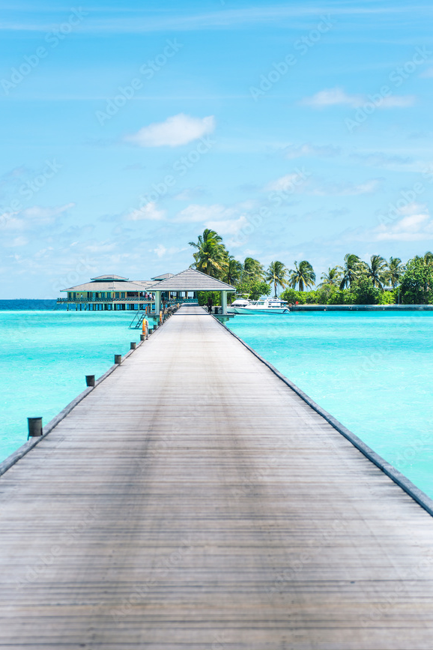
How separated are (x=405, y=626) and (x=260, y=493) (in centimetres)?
241

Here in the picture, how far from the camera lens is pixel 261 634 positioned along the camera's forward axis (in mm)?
3498

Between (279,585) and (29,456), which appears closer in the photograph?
(279,585)

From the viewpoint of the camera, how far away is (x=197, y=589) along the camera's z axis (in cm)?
398

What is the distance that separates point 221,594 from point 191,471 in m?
2.66

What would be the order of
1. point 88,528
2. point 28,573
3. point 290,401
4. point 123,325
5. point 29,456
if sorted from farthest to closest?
point 123,325, point 290,401, point 29,456, point 88,528, point 28,573

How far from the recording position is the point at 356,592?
3.96 m

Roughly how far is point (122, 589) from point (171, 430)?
14.7 feet

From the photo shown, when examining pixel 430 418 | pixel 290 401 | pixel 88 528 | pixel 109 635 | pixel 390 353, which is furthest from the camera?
pixel 390 353

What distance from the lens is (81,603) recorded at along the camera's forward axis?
3811 mm

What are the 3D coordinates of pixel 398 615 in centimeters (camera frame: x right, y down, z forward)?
(115, 185, 369)

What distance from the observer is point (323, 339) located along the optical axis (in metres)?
43.4

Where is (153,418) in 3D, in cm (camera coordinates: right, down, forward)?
(-99, 149, 924)

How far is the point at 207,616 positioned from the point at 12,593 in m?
1.38

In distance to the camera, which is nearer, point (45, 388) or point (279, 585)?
point (279, 585)

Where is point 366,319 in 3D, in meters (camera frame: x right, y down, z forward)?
(17.77, -0.59, 69.17)

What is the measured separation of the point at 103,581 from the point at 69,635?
2.04 ft

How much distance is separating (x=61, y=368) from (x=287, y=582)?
84.5 ft

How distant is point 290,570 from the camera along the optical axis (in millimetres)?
4253

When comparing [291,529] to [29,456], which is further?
[29,456]

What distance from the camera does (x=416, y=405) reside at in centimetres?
1908

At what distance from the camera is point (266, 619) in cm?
365

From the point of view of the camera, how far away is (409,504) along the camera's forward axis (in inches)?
222
